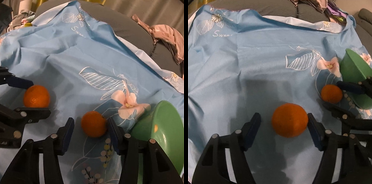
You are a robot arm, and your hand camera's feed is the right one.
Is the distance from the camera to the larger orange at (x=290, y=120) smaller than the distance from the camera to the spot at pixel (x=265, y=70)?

yes

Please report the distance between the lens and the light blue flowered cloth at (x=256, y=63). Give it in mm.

135 mm

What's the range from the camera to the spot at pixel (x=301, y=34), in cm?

32.1 cm

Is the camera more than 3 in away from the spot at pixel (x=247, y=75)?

yes

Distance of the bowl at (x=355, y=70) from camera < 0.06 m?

no

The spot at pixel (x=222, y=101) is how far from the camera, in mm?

117 mm

